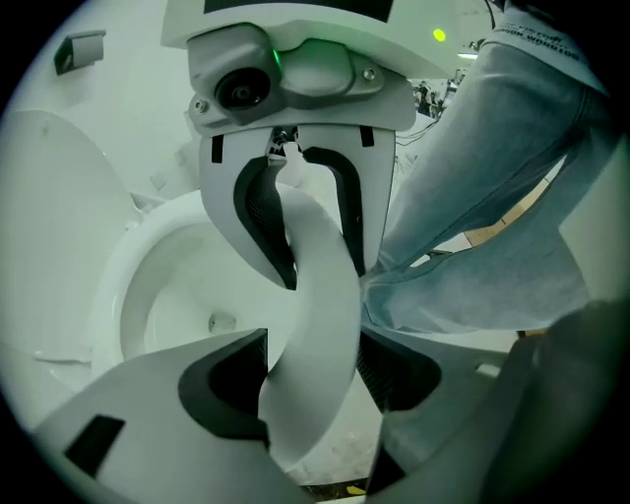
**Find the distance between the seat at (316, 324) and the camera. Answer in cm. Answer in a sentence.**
I'd estimate 6.5 cm.

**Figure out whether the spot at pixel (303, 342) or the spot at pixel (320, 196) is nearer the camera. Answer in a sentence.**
The closer one is the spot at pixel (303, 342).

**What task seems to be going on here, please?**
Gripping a curved white part

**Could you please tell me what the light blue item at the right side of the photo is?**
It is a pair of light blue jeans that someone is wearing.

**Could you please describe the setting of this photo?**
An indoor space with white walls

